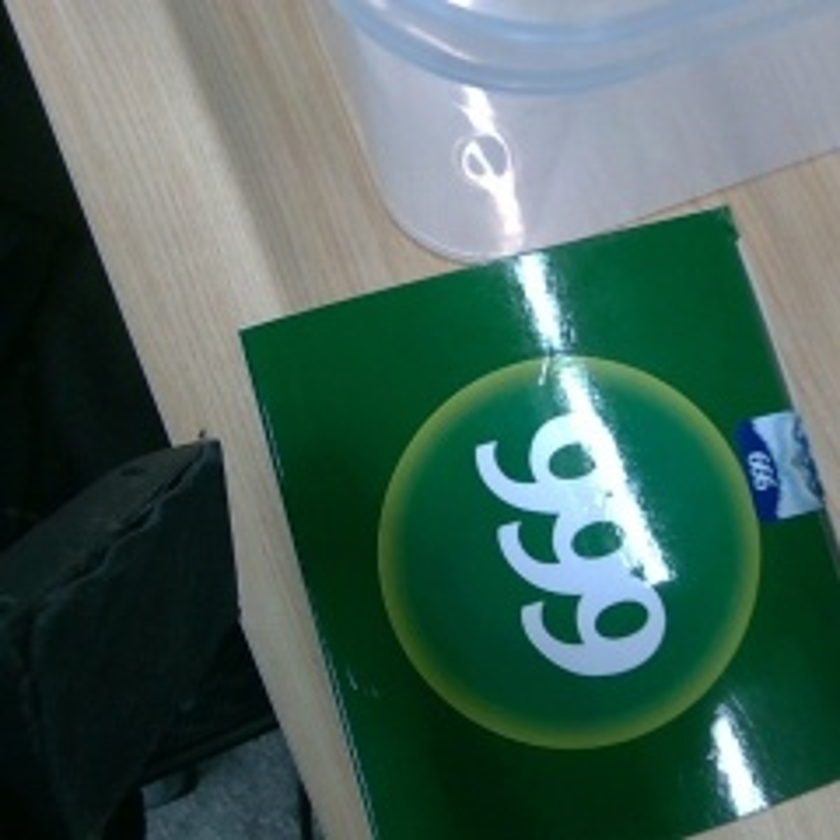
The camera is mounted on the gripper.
Is the small blue label at [782, 481] more than 0.9 inches wide, edge to edge? Return a boolean.
=> false
Please report the distance between the lens and the small blue label at [782, 481]. Use inches. Roughly is fine. Tell me briefly.
=> 4 inches or so.
